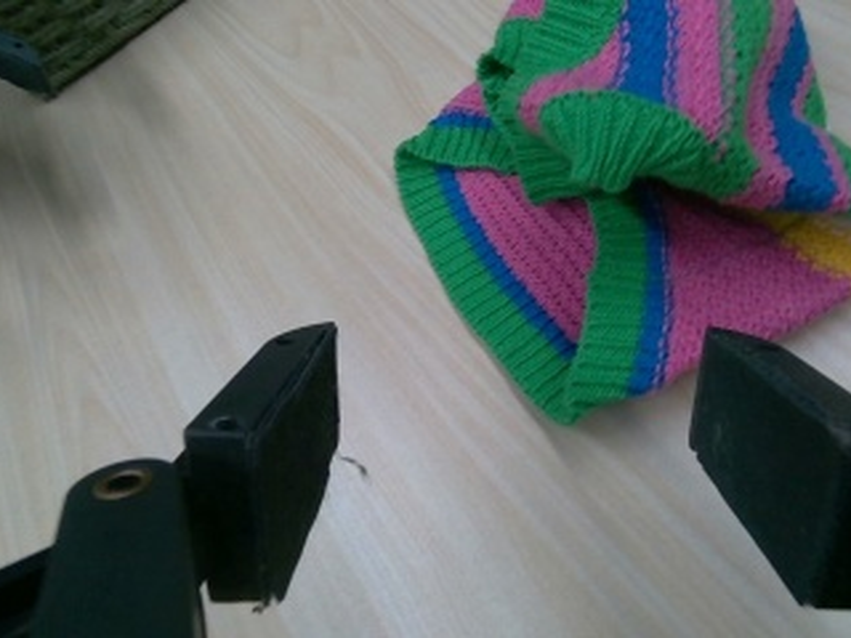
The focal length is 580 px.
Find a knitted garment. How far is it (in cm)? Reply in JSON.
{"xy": [602, 176], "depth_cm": 14.3}
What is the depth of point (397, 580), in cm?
18.0
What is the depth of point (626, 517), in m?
0.169
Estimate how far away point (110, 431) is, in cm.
23.5
